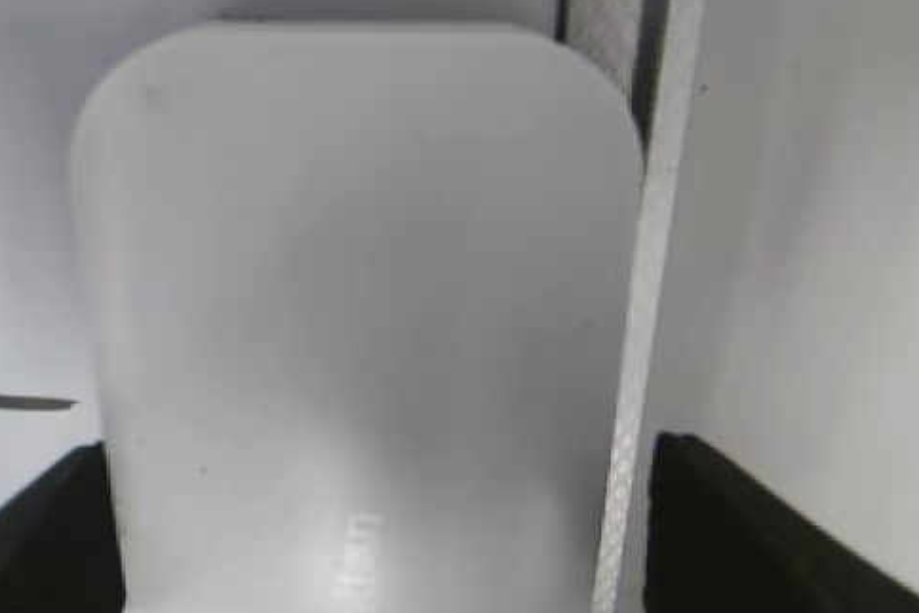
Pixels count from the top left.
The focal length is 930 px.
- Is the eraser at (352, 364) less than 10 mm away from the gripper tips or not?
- nope
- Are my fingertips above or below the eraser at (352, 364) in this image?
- below
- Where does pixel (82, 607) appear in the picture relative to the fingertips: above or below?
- below
